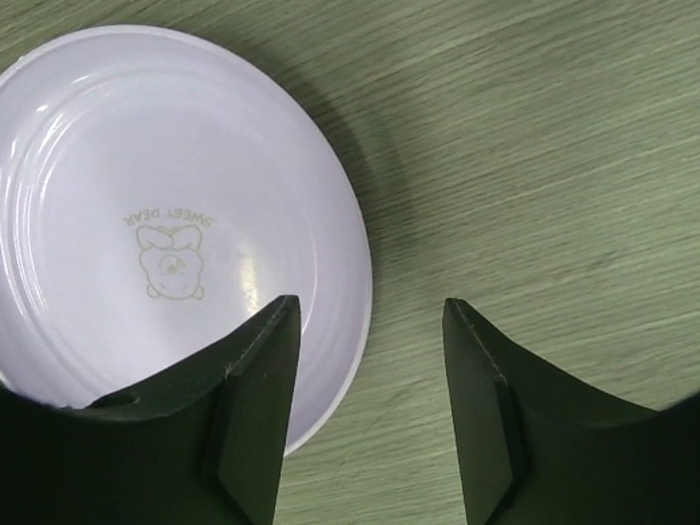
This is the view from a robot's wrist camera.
the spot at (430,441) depth (from camera): 0.241 m.
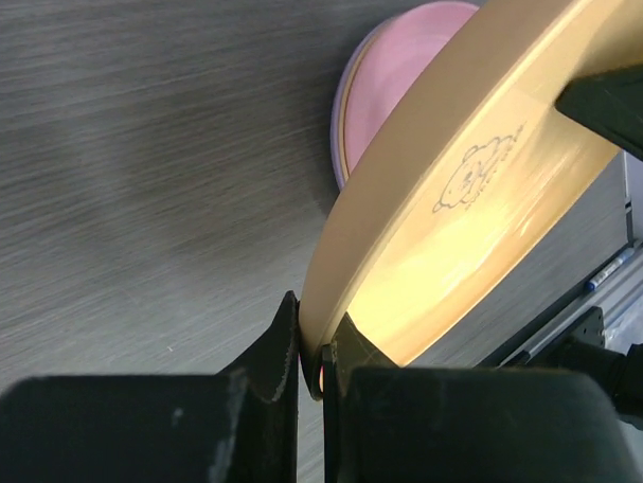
the spot at (134,148) depth (from camera): 0.243 m.
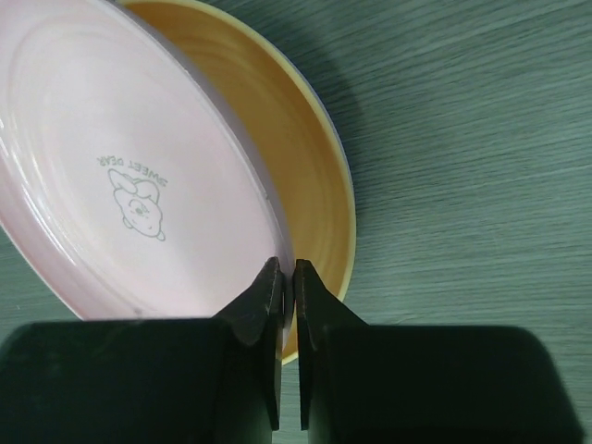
the spot at (354,51) depth (from camera): 0.164 m.
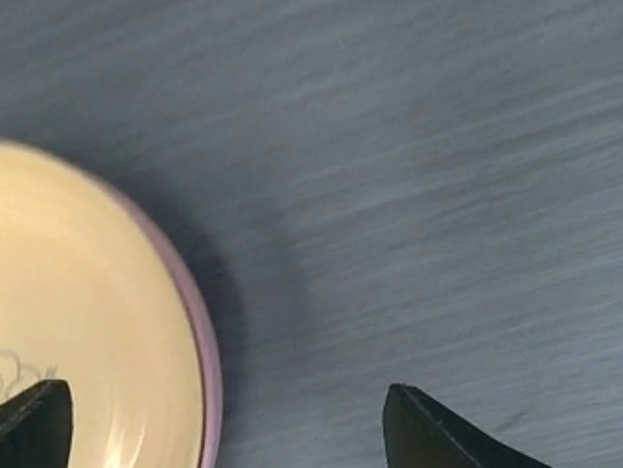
the spot at (448,78) depth (from camera): 0.305 m.
